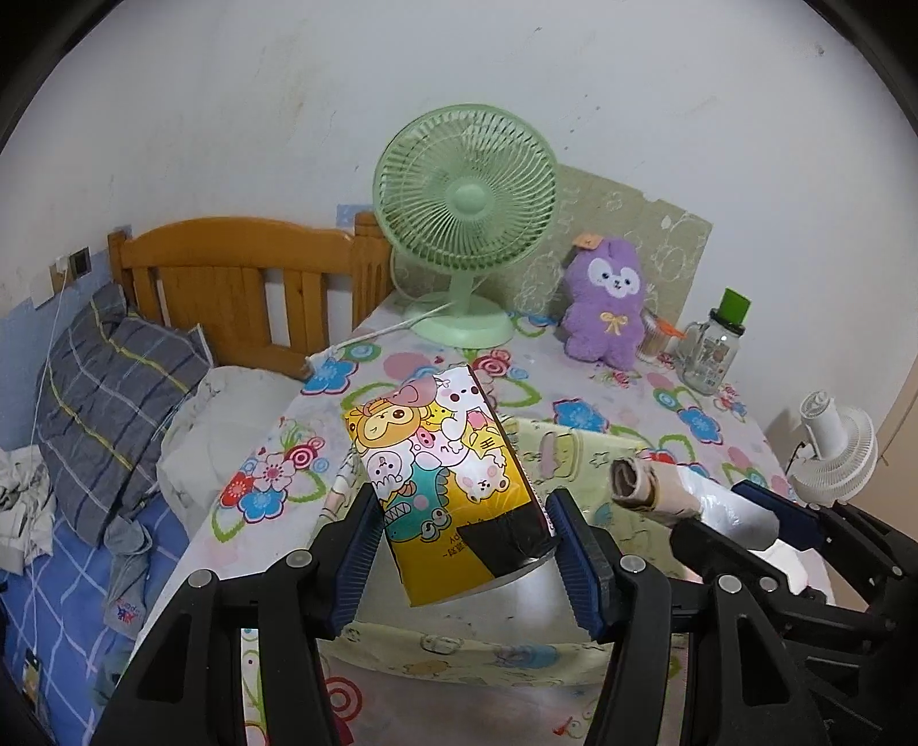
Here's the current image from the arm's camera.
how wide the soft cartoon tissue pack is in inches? Somewhere near 1.7 in.
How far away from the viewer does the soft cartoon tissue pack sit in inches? Depth: 4.1 in.
